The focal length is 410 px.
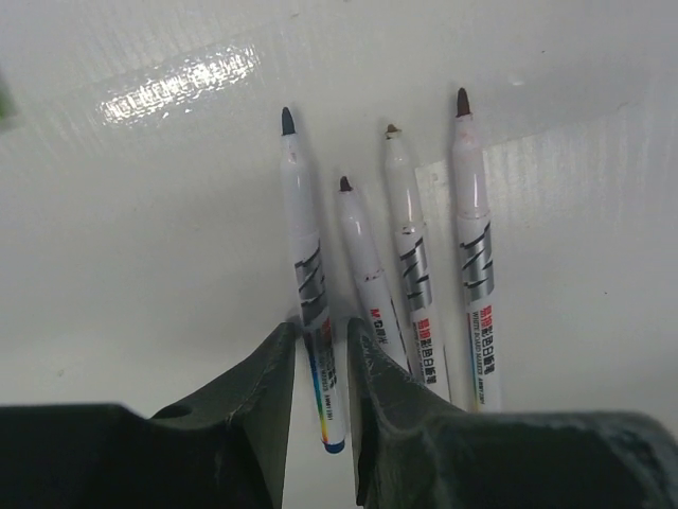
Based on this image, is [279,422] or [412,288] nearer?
[279,422]

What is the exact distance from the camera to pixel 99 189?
0.403ft

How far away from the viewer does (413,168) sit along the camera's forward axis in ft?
0.40

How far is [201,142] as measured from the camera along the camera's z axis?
0.382 ft

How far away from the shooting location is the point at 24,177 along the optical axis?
121 millimetres

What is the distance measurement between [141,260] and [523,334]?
137 mm

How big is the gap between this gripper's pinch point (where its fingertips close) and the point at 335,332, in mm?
5

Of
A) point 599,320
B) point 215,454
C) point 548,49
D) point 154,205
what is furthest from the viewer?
point 599,320

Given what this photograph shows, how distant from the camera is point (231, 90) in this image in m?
0.11

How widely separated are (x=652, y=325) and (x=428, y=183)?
10.3 centimetres

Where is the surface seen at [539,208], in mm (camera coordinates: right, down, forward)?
(60, -15, 127)

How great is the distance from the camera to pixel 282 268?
13.7cm

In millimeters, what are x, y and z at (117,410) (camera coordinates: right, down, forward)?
(-21, 14, 38)

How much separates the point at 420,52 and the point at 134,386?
0.516 ft

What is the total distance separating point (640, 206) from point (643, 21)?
5.2 centimetres

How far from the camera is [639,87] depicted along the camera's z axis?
110 millimetres

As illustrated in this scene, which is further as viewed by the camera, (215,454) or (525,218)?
(525,218)

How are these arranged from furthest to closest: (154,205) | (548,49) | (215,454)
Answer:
(154,205)
(548,49)
(215,454)

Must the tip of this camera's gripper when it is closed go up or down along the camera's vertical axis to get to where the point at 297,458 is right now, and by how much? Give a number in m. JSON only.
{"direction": "down", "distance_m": 0.066}

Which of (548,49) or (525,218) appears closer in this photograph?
(548,49)

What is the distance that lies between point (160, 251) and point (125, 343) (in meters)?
0.04

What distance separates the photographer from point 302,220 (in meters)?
0.13

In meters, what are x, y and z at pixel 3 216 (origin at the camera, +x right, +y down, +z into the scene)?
(-0.106, -0.013, 0.127)

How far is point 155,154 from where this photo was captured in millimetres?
118

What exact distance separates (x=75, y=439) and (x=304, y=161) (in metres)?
0.10

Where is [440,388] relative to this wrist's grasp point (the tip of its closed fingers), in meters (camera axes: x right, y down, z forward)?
(0.045, 0.025, 0.008)

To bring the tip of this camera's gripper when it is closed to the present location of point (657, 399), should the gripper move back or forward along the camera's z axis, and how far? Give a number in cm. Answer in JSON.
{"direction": "forward", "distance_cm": 2.1}
